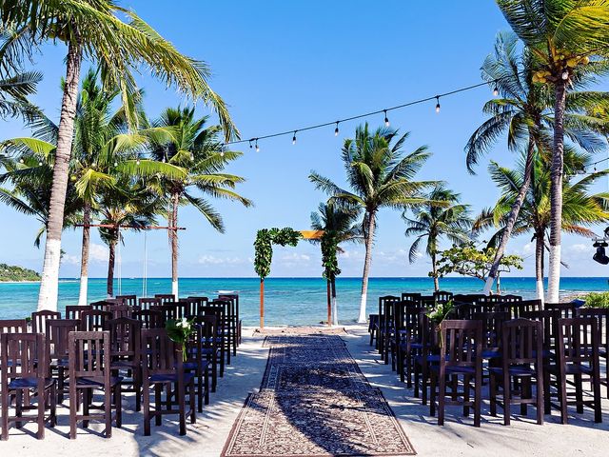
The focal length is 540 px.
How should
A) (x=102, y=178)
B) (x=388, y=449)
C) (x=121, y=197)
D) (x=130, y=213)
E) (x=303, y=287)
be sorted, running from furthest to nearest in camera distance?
(x=303, y=287), (x=130, y=213), (x=121, y=197), (x=102, y=178), (x=388, y=449)

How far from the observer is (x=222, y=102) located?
894 cm

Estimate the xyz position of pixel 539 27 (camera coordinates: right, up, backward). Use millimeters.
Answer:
(4008, 3439, -9180)

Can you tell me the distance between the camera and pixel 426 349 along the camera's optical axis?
610 centimetres

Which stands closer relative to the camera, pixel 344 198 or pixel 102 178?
pixel 102 178

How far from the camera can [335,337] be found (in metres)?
13.0

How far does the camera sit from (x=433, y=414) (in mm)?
5508

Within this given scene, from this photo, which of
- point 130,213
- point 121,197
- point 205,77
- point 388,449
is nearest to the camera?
point 388,449

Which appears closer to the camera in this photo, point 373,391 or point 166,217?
point 373,391

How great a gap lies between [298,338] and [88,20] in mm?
8321

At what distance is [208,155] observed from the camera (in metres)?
19.3

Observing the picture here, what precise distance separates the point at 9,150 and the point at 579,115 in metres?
14.2

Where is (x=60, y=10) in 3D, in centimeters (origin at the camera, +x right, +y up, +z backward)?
(-313, 279, -689)

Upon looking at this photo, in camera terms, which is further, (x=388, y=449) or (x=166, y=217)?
(x=166, y=217)

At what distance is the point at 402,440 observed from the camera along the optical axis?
15.3ft

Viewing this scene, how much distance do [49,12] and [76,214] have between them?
13.2 metres

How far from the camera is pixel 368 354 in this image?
10.1 m

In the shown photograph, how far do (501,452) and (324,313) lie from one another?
23662mm

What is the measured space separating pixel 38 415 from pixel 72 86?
5.93 meters

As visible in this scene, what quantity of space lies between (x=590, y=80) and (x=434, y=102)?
148 inches

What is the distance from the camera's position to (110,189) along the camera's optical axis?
16359 mm

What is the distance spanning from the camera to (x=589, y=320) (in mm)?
5266

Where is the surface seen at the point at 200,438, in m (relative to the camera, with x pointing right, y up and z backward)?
(-0.94, -1.89, -4.83)
